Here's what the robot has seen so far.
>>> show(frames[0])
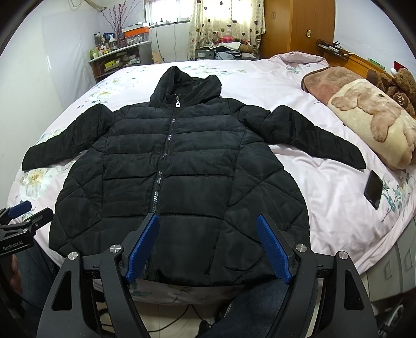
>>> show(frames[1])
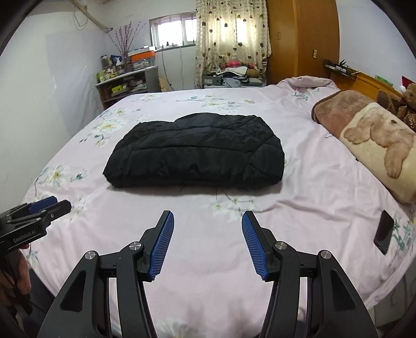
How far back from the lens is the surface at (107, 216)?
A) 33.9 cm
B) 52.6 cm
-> A) 33.9 cm
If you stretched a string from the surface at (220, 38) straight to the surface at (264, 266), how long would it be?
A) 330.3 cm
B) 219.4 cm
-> B) 219.4 cm
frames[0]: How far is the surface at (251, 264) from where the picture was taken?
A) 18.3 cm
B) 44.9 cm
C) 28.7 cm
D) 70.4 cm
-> A) 18.3 cm
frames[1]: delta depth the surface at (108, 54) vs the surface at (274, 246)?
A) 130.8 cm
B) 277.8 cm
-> A) 130.8 cm
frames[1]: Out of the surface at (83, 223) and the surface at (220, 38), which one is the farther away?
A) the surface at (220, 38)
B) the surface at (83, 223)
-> A) the surface at (220, 38)
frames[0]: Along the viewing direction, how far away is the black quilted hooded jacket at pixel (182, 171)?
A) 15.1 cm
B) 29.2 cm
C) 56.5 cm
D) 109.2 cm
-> B) 29.2 cm
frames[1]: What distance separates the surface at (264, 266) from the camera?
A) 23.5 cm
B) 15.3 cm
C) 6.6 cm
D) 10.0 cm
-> C) 6.6 cm
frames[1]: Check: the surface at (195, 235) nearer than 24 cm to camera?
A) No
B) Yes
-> A) No
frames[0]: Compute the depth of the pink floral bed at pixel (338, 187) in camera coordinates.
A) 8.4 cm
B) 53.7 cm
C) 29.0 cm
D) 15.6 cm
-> C) 29.0 cm
